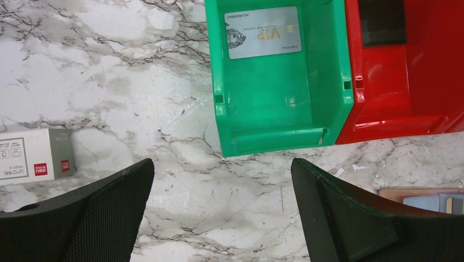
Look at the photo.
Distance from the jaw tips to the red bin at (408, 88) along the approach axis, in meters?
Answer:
I'd say 0.14 m.
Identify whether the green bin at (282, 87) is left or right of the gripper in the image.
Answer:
From what I can see, right.
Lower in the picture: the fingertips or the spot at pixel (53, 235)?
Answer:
In the picture, the spot at pixel (53, 235) appears lower than the fingertips.
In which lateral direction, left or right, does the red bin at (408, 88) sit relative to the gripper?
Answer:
Easy: right.
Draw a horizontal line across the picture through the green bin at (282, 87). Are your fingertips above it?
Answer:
No.
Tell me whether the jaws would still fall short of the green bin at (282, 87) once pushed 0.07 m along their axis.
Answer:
Yes
